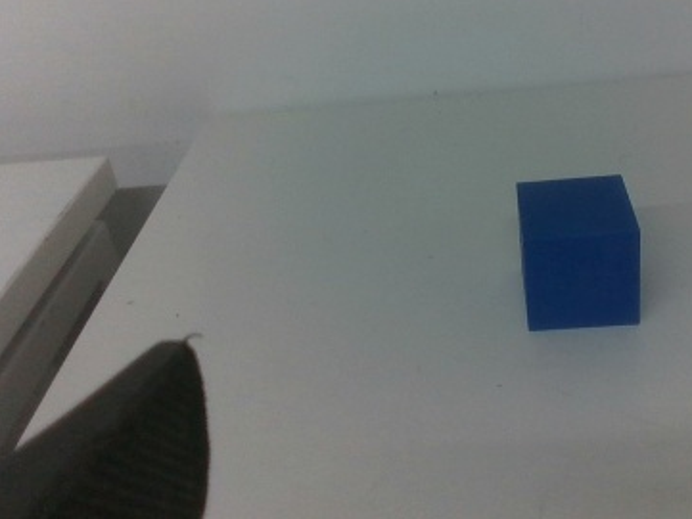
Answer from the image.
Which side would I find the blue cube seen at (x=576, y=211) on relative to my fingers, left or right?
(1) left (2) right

(2)

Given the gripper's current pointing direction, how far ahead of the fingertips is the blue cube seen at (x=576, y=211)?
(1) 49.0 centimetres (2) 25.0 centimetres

(2)

